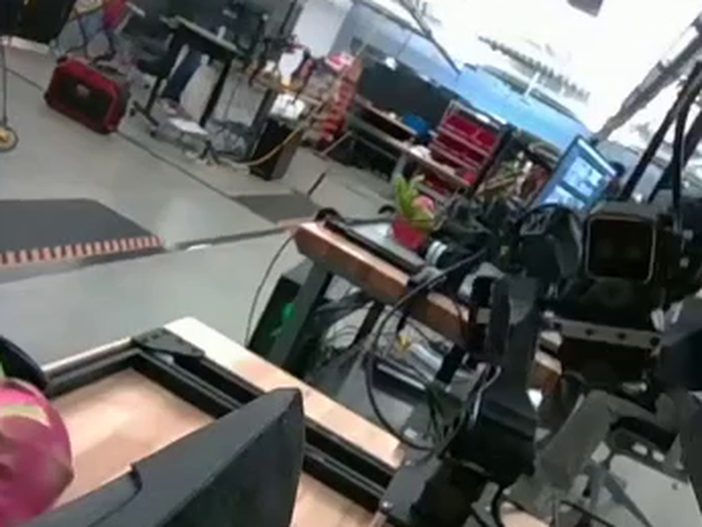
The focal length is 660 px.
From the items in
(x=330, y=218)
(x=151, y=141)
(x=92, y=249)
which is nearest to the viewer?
(x=330, y=218)

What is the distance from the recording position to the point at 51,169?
398.4 cm

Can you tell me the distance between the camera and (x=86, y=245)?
10.568ft

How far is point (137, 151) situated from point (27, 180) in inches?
60.79

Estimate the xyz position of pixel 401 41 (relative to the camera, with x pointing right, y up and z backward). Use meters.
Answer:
(0.435, 1.799, -5.481)

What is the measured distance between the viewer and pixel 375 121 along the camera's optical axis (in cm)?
568.2

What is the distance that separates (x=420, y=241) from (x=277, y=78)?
13.210 feet

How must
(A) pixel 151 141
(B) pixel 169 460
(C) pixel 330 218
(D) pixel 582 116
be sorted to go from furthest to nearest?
(A) pixel 151 141
(D) pixel 582 116
(C) pixel 330 218
(B) pixel 169 460

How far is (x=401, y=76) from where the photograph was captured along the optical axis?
218.13 inches

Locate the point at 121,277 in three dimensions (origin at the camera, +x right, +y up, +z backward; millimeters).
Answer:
(-997, -70, -3083)

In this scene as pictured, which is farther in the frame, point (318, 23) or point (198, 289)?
point (318, 23)

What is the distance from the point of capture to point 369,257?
1.768 metres

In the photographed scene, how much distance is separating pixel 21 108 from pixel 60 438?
15.995 ft

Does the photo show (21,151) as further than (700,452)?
Yes

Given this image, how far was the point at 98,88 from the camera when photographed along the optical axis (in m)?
5.048

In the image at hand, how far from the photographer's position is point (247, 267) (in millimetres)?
3928

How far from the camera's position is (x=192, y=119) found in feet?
19.349

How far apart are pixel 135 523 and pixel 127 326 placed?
2763 millimetres

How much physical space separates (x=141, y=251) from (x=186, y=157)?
2275 millimetres

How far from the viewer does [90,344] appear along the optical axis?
2.455 m

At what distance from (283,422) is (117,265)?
325.2 centimetres

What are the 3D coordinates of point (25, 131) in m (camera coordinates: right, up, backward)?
(-1.950, 0.793, -4.379)
